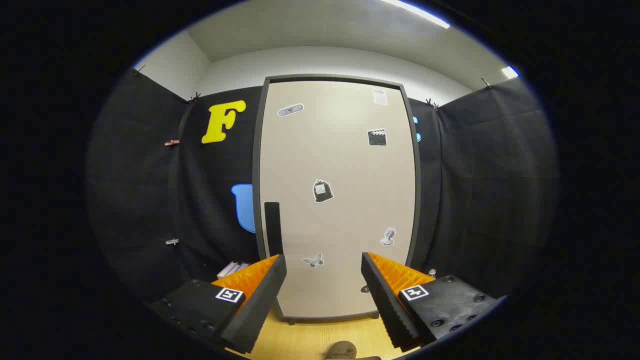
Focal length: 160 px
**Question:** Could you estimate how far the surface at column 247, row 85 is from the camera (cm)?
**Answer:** 87.3 cm

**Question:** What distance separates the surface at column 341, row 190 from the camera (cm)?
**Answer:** 33.0 cm

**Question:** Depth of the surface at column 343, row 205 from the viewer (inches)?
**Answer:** 13.0 in

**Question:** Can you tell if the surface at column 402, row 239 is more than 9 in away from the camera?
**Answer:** yes

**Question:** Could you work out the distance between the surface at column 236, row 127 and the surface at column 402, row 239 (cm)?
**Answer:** 100.2 cm

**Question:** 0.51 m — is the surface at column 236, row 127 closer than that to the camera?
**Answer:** no

